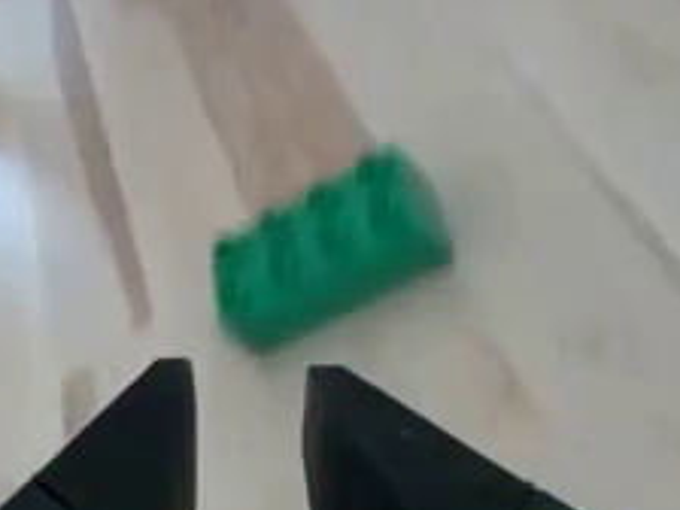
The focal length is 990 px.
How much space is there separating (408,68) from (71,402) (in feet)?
0.511

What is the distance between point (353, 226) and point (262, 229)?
0.028m

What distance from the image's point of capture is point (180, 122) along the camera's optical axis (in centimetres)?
37.5

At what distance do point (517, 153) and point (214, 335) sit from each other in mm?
104

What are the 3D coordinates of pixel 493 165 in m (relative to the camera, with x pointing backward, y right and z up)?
(-0.281, 0.040, 0.025)

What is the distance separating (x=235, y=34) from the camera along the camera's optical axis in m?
0.386

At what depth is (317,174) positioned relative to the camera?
31.8 centimetres

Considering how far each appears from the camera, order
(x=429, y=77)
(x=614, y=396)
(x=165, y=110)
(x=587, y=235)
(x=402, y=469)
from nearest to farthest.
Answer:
1. (x=402, y=469)
2. (x=614, y=396)
3. (x=587, y=235)
4. (x=429, y=77)
5. (x=165, y=110)

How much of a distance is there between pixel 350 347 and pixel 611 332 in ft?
0.228

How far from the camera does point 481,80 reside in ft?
0.983

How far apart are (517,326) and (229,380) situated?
87mm

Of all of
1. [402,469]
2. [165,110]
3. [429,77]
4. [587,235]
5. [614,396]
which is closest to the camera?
[402,469]

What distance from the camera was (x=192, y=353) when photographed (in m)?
0.306

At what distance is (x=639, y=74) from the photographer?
0.271 m

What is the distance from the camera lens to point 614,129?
0.872 ft

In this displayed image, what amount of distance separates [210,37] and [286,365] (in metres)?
0.168

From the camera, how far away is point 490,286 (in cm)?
26.1

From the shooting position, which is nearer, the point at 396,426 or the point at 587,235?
the point at 396,426

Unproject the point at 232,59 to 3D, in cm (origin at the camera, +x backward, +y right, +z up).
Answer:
(-37.9, -4.2, 7.6)

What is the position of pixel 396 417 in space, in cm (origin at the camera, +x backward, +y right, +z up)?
(-9.2, 0.5, -1.5)

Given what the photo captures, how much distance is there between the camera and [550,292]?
25.0cm

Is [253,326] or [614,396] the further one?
[253,326]
